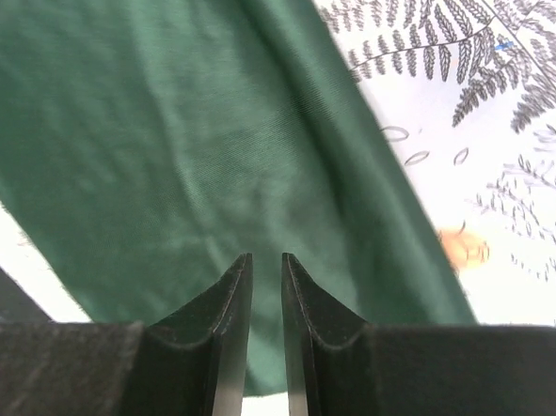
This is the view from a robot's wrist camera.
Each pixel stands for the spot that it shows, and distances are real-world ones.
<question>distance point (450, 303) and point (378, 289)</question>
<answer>roughly 30 mm</answer>
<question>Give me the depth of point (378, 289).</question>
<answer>roughly 170 mm</answer>
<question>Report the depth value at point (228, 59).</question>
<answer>roughly 150 mm</answer>
